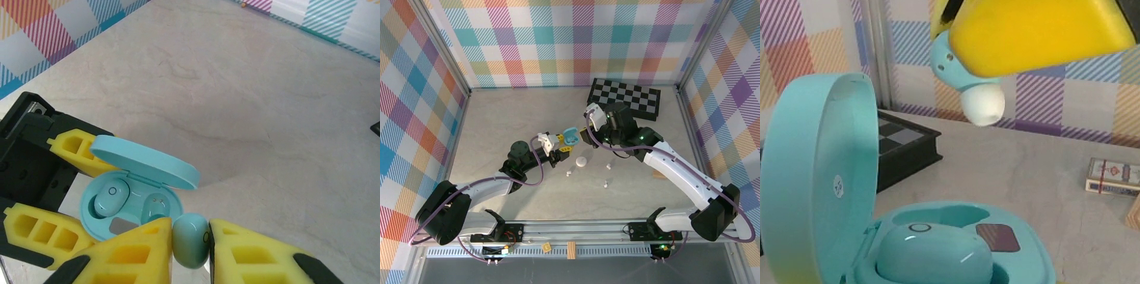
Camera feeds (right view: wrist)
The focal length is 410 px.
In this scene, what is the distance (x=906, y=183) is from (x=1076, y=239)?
0.783 feet

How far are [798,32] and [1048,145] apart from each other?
451mm

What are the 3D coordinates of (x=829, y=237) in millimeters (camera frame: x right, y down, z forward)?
(-22, 18, 74)

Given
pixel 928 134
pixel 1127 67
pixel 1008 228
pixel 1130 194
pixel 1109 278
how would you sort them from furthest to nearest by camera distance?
pixel 1127 67 > pixel 928 134 > pixel 1130 194 > pixel 1109 278 > pixel 1008 228

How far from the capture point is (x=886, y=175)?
550mm

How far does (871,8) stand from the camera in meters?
0.81

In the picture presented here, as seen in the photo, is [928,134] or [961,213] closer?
[961,213]

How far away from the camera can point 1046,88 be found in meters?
0.73

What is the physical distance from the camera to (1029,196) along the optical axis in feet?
1.70

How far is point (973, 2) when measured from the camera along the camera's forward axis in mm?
94

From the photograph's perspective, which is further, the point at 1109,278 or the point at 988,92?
the point at 1109,278

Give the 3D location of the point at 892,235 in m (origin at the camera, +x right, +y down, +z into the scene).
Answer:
(-0.010, 0.016, 0.071)

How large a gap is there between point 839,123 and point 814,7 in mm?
693

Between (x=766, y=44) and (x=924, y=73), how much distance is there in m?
0.31

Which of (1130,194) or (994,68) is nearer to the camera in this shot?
(994,68)

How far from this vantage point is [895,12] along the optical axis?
2.681 feet

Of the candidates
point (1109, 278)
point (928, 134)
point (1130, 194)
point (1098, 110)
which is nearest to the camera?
point (1109, 278)

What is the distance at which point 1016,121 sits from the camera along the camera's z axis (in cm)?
78.8

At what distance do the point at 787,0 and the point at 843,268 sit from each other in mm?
678

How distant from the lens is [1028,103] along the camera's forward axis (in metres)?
0.76

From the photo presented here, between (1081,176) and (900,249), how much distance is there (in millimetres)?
520

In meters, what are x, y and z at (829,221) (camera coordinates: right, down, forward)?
(-0.023, 0.015, 0.077)

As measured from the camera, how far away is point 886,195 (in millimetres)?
537
